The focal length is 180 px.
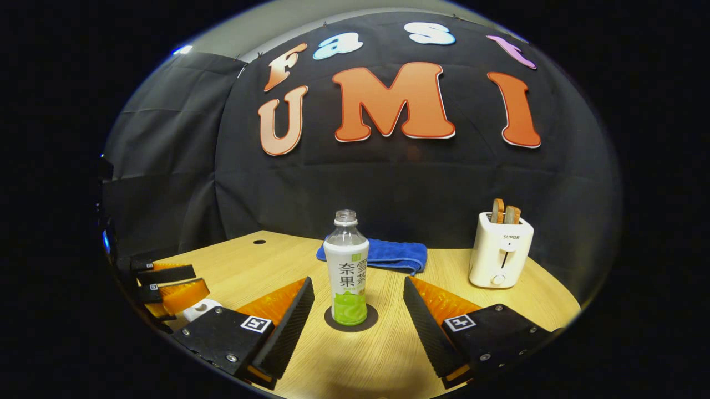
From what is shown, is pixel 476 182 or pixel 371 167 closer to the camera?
pixel 476 182

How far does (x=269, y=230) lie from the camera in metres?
0.744

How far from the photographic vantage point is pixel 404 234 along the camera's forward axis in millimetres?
530

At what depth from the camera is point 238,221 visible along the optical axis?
825 millimetres

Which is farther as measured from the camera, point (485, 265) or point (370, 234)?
point (370, 234)

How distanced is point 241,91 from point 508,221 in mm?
1452

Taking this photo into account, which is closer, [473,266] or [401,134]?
[473,266]

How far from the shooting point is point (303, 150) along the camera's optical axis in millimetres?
603

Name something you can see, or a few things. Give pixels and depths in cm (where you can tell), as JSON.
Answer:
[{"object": "boxy toaster", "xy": [500, 252], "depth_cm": 24.9}, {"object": "folded blue towel", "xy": [389, 254], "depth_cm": 44.6}, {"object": "wood-grain tabletop", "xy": [389, 354]}]

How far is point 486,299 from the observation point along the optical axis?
23.1 cm

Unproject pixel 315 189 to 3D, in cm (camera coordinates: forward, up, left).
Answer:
(61.6, 5.6, 14.3)

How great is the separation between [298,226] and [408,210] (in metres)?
0.427

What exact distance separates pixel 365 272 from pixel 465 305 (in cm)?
15.3

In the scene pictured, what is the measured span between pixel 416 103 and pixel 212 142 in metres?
1.089

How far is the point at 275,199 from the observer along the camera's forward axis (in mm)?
692

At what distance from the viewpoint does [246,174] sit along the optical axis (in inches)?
29.22

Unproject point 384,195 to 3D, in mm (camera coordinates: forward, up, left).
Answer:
(527, 29, -84)

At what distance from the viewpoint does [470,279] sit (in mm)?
304
